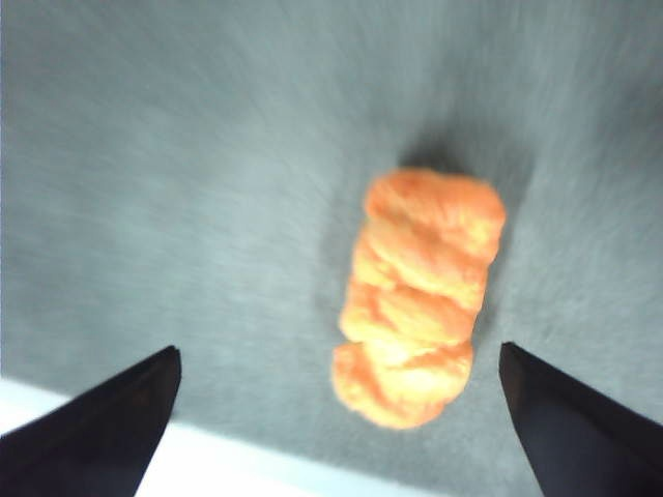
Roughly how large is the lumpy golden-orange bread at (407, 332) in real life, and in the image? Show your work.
Real span ≈ 10.9 cm
Opposite edges: (387, 425), (442, 175)
Span in the image = sqrt((442 - 387)^2 + (425 - 175)^2) = 256 px
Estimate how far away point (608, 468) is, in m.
0.080
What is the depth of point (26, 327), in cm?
29.1
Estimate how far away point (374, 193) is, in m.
0.195
